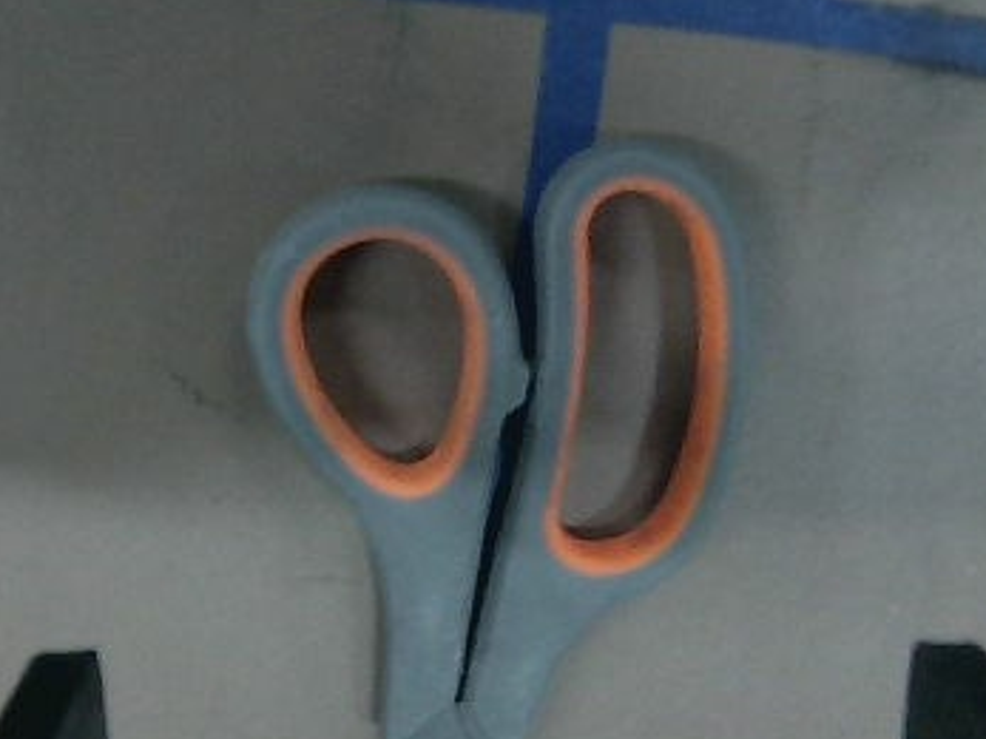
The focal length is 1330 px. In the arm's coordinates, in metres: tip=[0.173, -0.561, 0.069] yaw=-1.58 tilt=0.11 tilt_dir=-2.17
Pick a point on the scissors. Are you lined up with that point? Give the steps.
Scissors: at (458, 697)
Where the gripper would land: (459, 504)
Gap right in the image: about 0.000 m
Gap up in the image: about -0.036 m
Image right, in the arm's axes = (cos(yaw), sin(yaw)) = (cos(-1.58), sin(-1.58)) = (-0.009, -1.000)
Image up, in the arm's axes = (-sin(yaw), cos(yaw)) = (1.000, -0.009)
Move = gap right * image right + gap up * image up = 0.000 * (-0.009, -1.000) + (-0.036) * (1.000, -0.009) = (-0.036, 0.000) m
Target = tip + move = (0.173, -0.561) + (-0.036, 0.000) = (0.137, -0.561) m
Length of the move = sqrt((-0.036)^2 + 0.000^2) = 0.036 m
Lined up (within 0.02 m)? 0.036 >= 0.02, so no
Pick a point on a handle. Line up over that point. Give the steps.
Handle: at (552, 578)
Where the gripper would land: (459, 504)
Gap right in the image: about 0.015 m
Gap up in the image: about -0.014 m
Image right, in the arm's axes = (cos(yaw), sin(yaw)) = (cos(-1.58), sin(-1.58)) = (-0.009, -1.000)
Image up, in the arm's axes = (-sin(yaw), cos(yaw)) = (1.000, -0.009)
Move = gap right * image right + gap up * image up = 0.015 * (-0.009, -1.000) + (-0.014) * (1.000, -0.009) = (-0.014, -0.015) m
Target = tip + move = (0.173, -0.561) + (-0.014, -0.015) = (0.159, -0.576) m
Length of the move = sqrt((-0.014)^2 + (-0.015)^2) = 0.021 m
Lined up to begin with (within 0.02 m)? 0.021 >= 0.02, so no
